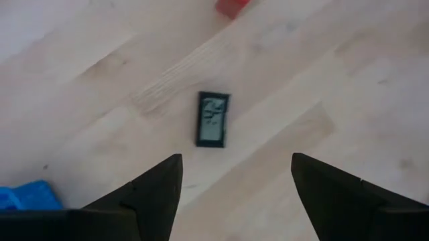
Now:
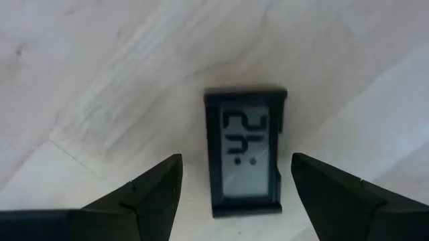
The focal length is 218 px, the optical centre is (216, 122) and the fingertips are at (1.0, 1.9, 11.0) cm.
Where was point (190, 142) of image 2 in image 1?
[187, 114]
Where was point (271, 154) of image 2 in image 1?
[222, 121]
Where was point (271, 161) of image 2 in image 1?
[221, 124]
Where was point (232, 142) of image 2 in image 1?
[207, 113]
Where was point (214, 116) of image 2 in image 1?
[202, 102]
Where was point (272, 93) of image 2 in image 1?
[225, 95]
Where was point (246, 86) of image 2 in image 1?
[215, 91]
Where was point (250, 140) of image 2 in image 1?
[214, 113]
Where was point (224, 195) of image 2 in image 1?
[201, 138]
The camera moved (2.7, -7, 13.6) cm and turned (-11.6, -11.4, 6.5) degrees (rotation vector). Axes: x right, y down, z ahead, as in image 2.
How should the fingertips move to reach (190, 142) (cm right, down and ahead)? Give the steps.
Match in image 1: (187, 114)
Lens distortion: small
Corrected for the turn = (187, 114) rotated by (11.6, 11.4, -6.5) degrees = (227, 70)
Parallax in y = 70 - 142 = -72 px
Pixels from centre = 70 - 122 = -52 px
Depth = (focal length × move down - pixels from centre × move ahead) / parallax = (218 × (-7) - (-52) × 13.6) / (-72) = (-1526 - (-707.2)) / (-72) = -818.8 / (-72) = 11.4 cm
Right of the camera = (x - centre x) × depth / focal length = (190 - 216) × 11.4 / 218 = -1.4 cm
Down from the camera = (y - centre y) × depth / focal length = (142 - 122) × 11.4 / 218 = 1.0 cm
Offset = (right, down, depth) - fingertips = (-1.4, 1.0, 11.4) - (1.0, 1.9, 11.0) = (-2.4, -0.9, 0.4) cm
Is that point where the fingertips would close? maybe
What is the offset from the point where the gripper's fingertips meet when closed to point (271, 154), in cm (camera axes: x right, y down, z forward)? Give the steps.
Match in image 1: (222, 121)
Lens distortion: small
Corrected for the turn = (222, 121) rotated by (11.6, 11.4, -6.5) degrees = (264, 72)
Parallax in y = 72 - 154 = -82 px
Pixels from centre = 72 - 122 = -50 px
Depth = (focal length × move down - pixels from centre × move ahead) / parallax = (218 × (-7) - (-50) × 13.6) / (-82) = (-1526 - (-680)) / (-82) = -846 / (-82) = 10.3 cm
Right of the camera = (x - centre x) × depth / focal length = (271 - 216) × 10.3 / 218 = 2.6 cm
Down from the camera = (y - centre y) × depth / focal length = (154 - 122) × 10.3 / 218 = 1.5 cm
Offset = (right, down, depth) - fingertips = (2.6, 1.5, 10.3) - (1.0, 1.9, 11.0) = (1.6, -0.4, -0.7) cm
Is that point where the fingertips would close? yes
